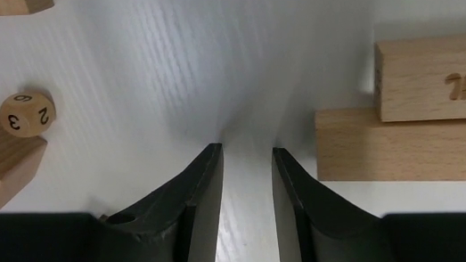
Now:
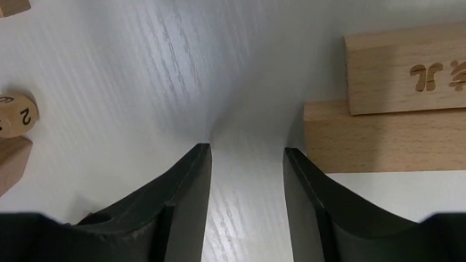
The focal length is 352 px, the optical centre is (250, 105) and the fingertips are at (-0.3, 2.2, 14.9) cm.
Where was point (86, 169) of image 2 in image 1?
[101, 170]
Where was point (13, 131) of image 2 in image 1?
[31, 130]
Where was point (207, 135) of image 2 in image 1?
[217, 136]
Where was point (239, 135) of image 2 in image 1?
[248, 139]
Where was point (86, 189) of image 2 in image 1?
[99, 190]
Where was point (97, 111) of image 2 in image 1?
[114, 111]
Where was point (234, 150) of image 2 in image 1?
[243, 153]
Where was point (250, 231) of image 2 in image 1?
[253, 234]
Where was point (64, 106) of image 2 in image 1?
[82, 106]
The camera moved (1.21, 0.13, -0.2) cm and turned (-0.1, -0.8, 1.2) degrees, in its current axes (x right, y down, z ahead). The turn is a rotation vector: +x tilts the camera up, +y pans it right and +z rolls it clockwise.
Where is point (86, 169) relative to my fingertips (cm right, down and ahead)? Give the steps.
In image 1: (101, 170)
Lens distortion: small
Without the rotation = (101, 170) rotated by (0.1, 0.8, -1.2) degrees = (108, 172)
Disparity in x = 108 − 86 = 22 px
Pixels from centre = 108 − 250 = -142 px
Depth = (focal length × move right − pixels from centre × move ahead) / disparity = (352 × 1.21 − (-142) × (-0.2)) / 22 = (425.92 − 28.4) / 22 = 397.52 / 22 = 18.1 cm
Right of the camera = (x − centre x) × depth / focal length = (86 − 250) × 18.1 / 352 = -8.4 cm
Down from the camera = (y − centre y) × depth / focal length = (169 − 105) × 18.1 / 352 = 3.3 cm
Offset = (right, down, depth) − fingertips = (-8.4, 3.3, 18.1) − (-0.3, 2.2, 14.9) = (-8.1, 1.1, 3.2) cm
Between the fingers? no
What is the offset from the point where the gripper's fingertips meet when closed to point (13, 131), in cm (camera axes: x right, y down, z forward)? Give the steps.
In image 1: (31, 130)
Lens distortion: small
Without the rotation = (31, 130) rotated by (0.1, 0.8, -1.2) degrees = (38, 134)
Disparity in x = 38 − 13 = 25 px
Pixels from centre = 38 − 250 = -212 px
Depth = (focal length × move right − pixels from centre × move ahead) / disparity = (352 × 1.21 − (-212) × (-0.2)) / 25 = (425.92 − 42.4) / 25 = 383.52 / 25 = 15.3 cm
Right of the camera = (x − centre x) × depth / focal length = (13 − 250) × 15.3 / 352 = -10.3 cm
Down from the camera = (y − centre y) × depth / focal length = (131 − 105) × 15.3 / 352 = 1.1 cm
Offset = (right, down, depth) − fingertips = (-10.3, 1.1, 15.3) − (-0.3, 2.2, 14.9) = (-10.0, -1.1, 0.4) cm
Between the fingers? no
